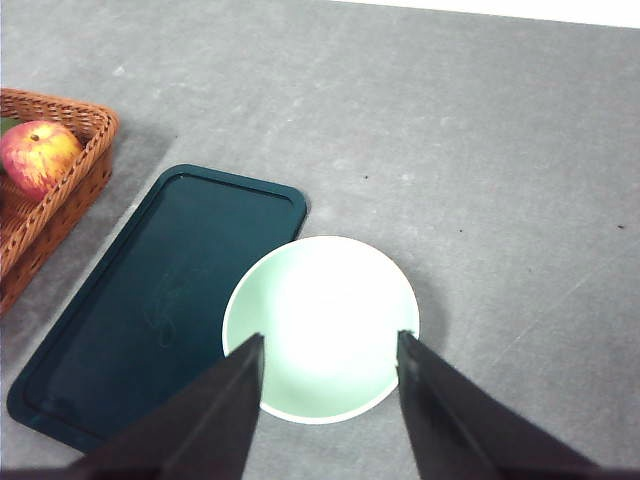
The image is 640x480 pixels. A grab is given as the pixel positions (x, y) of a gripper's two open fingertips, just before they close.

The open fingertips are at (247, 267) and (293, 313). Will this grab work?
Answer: Yes

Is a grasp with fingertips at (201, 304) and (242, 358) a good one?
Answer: No

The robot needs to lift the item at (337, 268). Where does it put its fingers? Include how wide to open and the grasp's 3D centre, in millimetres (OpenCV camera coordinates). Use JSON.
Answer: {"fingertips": [[309, 234], [331, 310]], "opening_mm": 75, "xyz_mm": [-7, 26, 373]}

